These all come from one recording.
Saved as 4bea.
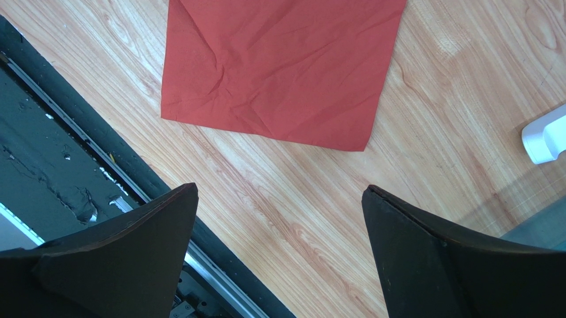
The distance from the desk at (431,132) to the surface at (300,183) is 5.4 inches.
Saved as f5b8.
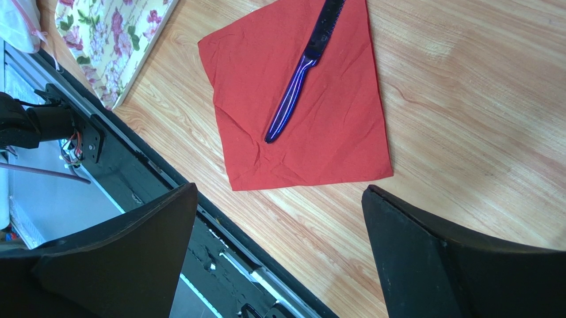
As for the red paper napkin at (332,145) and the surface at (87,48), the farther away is the surface at (87,48).
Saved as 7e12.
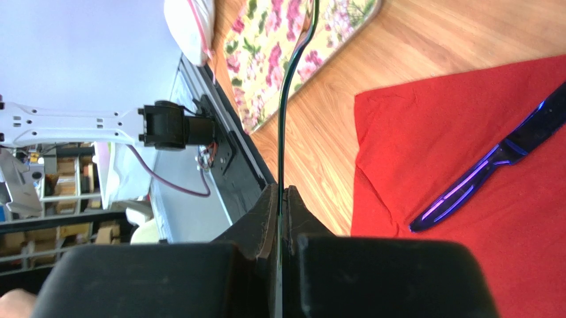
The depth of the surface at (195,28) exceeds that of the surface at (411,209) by 12.4 inches.
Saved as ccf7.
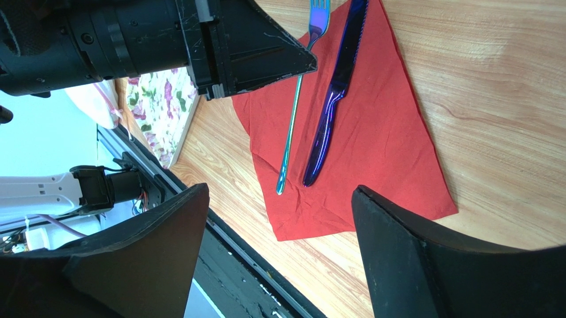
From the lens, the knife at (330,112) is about 10.7 inches away.
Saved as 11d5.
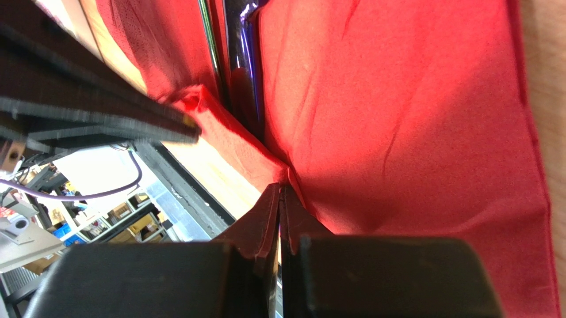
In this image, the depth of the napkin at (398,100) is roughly 2.9 inches.
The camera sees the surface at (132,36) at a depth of 6.4 inches.
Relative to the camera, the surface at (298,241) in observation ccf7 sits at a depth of 13.1 inches.
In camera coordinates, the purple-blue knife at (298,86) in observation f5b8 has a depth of 11.8 inches.
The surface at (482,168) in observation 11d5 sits 2.6 inches from the camera.
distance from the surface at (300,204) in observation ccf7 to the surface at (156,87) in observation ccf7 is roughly 14.1 inches
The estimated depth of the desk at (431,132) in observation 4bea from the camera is 10.7 inches.
